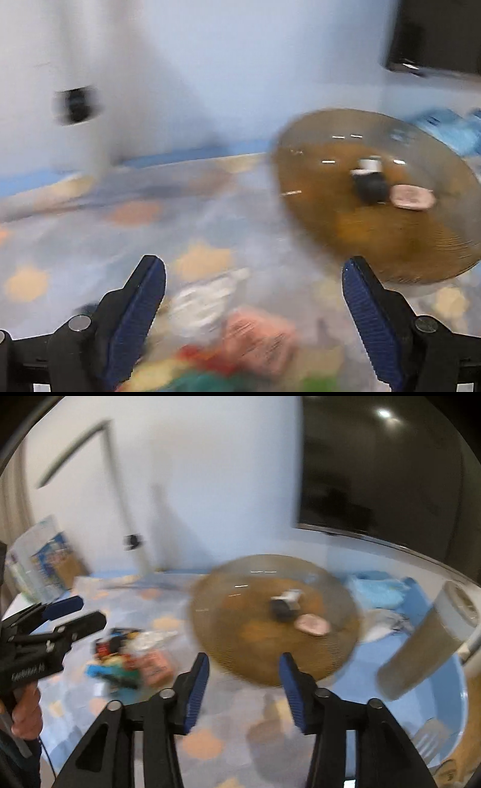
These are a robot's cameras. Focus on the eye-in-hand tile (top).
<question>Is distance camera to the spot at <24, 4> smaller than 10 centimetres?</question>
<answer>Nope</answer>
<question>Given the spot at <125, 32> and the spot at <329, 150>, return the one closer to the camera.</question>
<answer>The spot at <125, 32></answer>
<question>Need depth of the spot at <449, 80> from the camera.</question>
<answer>Approximately 47.0 centimetres</answer>
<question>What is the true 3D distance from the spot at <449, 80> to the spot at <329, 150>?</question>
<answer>Approximately 32.9 centimetres</answer>
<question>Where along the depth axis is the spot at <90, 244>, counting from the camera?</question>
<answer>Approximately 28.5 centimetres</answer>
